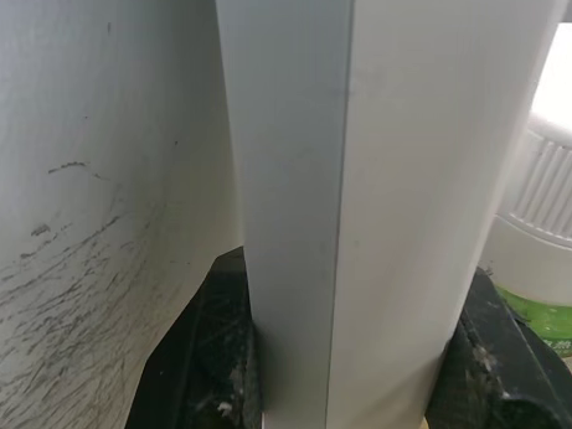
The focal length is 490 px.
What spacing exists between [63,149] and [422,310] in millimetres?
53

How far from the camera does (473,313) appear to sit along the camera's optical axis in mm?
67

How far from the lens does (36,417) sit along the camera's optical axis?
0.261 ft

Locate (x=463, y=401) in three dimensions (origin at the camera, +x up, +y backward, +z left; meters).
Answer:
(-0.024, -0.064, -0.023)

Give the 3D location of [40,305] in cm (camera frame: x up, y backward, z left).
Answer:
(-1.4, -7.3, 3.7)

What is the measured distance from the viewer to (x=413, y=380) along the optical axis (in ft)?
0.230

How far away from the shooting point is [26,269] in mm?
69

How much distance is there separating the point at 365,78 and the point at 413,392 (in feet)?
0.154

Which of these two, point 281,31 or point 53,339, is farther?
point 53,339

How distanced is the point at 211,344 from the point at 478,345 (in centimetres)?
3.5

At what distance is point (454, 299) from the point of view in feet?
0.203

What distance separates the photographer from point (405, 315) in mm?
62

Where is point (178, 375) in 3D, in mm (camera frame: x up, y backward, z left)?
(-20, -62, 14)

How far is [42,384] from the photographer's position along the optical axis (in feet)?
0.258

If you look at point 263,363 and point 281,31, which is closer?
point 281,31

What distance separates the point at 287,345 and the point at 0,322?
0.131 ft

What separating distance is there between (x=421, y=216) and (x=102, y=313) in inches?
2.33

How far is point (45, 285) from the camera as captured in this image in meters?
0.073

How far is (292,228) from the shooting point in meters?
0.057
